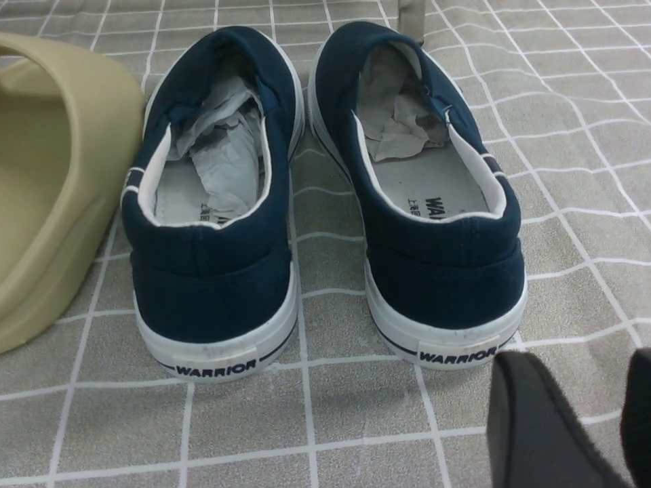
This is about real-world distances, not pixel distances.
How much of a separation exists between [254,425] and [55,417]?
82 mm

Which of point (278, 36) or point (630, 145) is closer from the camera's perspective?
point (630, 145)

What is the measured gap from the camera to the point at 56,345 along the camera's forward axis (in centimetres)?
28.1

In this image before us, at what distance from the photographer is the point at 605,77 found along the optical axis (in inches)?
17.60

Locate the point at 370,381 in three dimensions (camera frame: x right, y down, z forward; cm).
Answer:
(1.9, 5.9, 26.2)

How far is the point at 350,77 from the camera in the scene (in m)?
0.303

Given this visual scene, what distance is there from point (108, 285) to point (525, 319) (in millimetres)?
203

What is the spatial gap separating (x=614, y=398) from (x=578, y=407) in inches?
0.65

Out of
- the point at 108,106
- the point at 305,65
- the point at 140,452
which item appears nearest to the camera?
the point at 140,452

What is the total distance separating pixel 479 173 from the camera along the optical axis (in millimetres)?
250

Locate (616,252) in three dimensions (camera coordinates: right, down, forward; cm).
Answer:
(14.8, 0.4, 31.5)

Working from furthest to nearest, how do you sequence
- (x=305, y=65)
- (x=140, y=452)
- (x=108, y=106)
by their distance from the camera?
(x=305, y=65) > (x=108, y=106) > (x=140, y=452)

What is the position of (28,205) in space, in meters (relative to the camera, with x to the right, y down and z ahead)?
(-0.164, -0.022, 0.340)

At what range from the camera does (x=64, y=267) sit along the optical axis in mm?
297

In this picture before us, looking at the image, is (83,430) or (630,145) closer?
(83,430)

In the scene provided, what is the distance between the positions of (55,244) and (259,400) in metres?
0.125

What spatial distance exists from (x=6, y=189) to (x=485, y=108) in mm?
303

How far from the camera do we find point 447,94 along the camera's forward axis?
29.0cm

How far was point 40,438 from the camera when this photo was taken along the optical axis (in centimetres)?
24.5

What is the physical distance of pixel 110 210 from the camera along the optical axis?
1.122ft

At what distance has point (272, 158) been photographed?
0.866ft

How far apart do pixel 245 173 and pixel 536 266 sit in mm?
152
